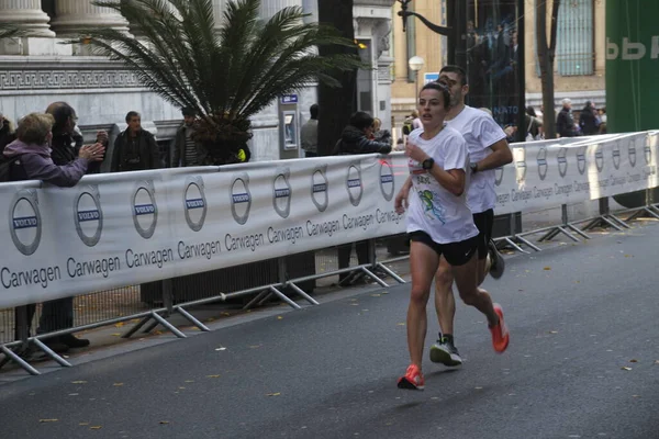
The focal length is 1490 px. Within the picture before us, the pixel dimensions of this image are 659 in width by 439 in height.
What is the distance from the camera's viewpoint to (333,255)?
1464cm

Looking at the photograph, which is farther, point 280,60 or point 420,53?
point 420,53

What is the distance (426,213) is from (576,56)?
194 feet

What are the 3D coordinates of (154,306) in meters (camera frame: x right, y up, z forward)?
(-1.45, -0.72, 12.29)

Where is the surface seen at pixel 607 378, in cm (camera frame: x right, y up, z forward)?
(168, -96, 901)

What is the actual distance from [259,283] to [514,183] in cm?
537

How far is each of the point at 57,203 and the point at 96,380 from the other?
142 centimetres

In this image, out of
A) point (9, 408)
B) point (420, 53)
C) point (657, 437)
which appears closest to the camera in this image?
point (657, 437)

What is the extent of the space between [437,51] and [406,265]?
1772 inches

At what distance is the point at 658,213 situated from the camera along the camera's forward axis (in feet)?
71.5

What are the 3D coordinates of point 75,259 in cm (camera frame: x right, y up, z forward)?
(-183, -29, 1070)

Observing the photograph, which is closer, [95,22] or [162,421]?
[162,421]

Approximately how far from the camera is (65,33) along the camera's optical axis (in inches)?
1033

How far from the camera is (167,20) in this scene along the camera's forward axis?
50.1 ft

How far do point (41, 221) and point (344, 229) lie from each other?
174 inches

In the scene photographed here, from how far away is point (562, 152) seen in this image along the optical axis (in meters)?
18.9

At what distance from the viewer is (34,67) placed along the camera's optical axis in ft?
77.3

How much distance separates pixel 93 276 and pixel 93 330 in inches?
59.2

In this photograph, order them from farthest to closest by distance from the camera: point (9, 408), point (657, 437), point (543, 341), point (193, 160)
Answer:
point (193, 160)
point (543, 341)
point (9, 408)
point (657, 437)

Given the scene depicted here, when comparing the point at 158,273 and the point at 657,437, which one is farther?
the point at 158,273

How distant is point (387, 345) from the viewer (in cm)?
1074

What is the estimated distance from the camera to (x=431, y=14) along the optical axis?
60.6 meters

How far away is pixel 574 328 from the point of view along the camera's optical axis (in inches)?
439
